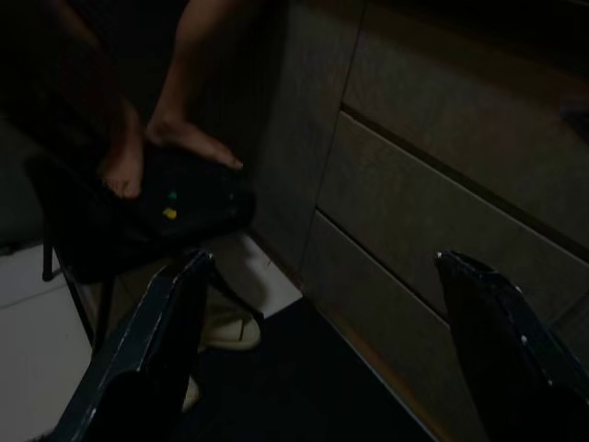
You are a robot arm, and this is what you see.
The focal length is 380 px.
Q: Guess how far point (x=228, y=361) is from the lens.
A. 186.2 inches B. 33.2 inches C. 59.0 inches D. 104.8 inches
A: B. 33.2 inches
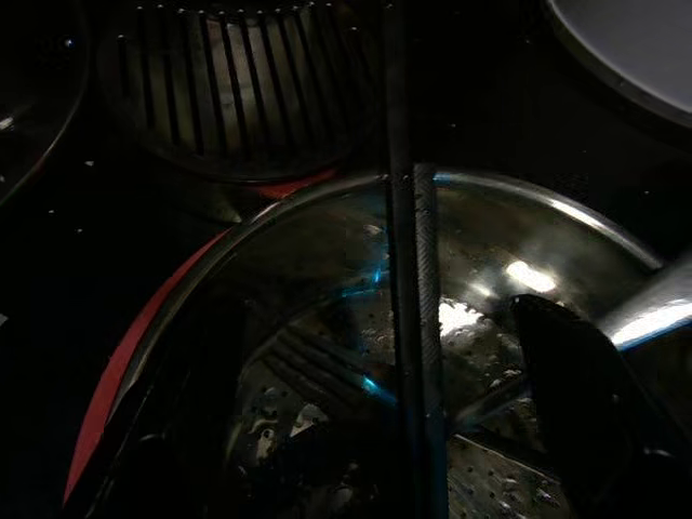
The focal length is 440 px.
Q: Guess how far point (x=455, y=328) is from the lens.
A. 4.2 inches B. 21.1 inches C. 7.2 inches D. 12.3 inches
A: C. 7.2 inches
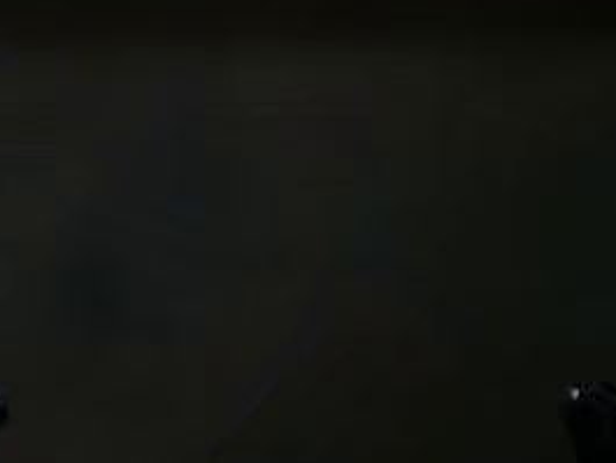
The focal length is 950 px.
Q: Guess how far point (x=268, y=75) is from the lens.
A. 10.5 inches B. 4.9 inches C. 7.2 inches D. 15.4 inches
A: D. 15.4 inches
